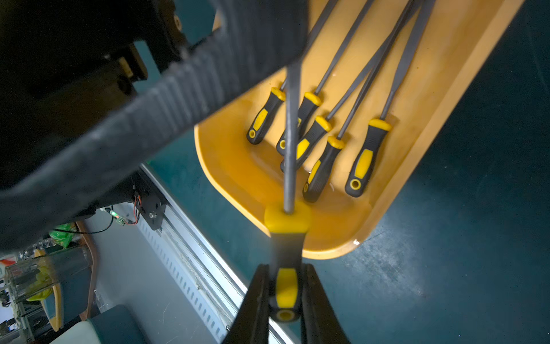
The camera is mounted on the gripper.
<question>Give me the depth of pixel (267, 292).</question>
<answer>~7.3 centimetres</answer>
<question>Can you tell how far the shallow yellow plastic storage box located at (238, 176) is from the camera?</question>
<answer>~17.6 centimetres</answer>
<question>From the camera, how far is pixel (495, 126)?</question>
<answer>~12.6 centimetres</answer>
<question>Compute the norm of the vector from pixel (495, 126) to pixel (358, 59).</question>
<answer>~10.3 centimetres</answer>
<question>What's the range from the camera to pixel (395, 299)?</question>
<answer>~16.8 centimetres</answer>
